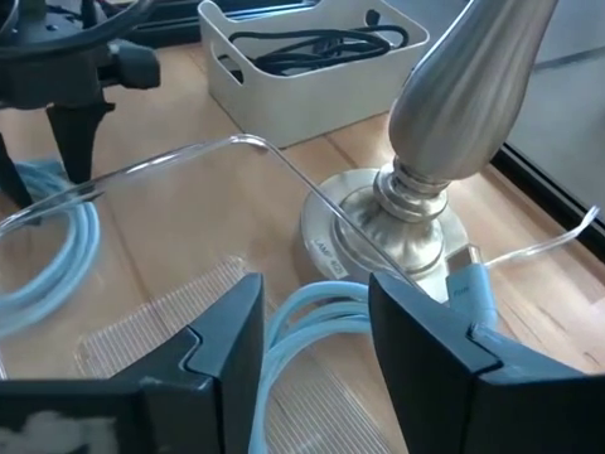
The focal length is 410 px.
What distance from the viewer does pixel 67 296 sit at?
10.23 inches

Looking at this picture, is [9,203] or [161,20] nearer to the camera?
[9,203]

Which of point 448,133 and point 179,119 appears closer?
point 448,133

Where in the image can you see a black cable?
(301,63)

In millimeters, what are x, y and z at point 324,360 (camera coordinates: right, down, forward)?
(14, 86, 265)

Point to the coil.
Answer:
(319,309)

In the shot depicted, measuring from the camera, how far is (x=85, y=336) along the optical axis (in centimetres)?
24.8

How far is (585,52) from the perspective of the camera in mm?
2801

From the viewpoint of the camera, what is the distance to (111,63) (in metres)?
0.275

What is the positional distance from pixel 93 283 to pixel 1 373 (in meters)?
0.072

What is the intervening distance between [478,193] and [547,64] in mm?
2799

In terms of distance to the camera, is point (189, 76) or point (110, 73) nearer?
point (110, 73)

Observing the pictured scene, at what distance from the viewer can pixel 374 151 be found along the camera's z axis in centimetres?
40.3

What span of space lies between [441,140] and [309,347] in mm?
151

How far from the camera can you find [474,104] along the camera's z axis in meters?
0.190

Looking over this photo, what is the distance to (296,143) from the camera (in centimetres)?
38.9

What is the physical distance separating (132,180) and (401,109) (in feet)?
0.735

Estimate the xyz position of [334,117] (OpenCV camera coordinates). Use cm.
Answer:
(3.0, -10.4, 39.1)

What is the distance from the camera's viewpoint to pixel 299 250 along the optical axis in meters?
0.313
